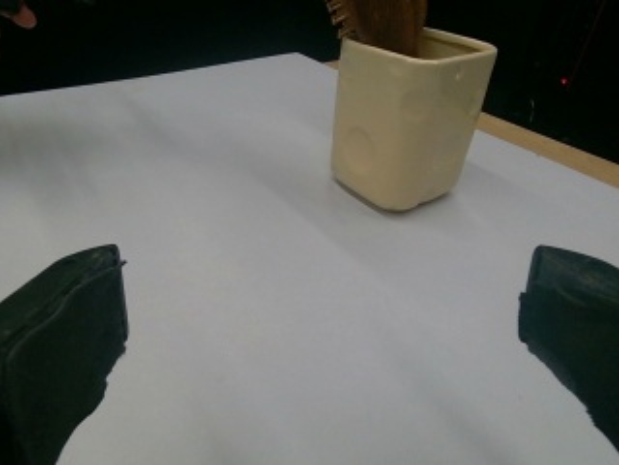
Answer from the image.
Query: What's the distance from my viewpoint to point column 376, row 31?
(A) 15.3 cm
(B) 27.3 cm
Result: B
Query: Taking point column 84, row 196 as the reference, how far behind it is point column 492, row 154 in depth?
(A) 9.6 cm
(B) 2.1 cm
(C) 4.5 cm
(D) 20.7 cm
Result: A
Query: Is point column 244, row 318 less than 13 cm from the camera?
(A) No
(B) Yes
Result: A
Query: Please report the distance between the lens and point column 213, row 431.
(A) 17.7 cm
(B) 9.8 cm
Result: A
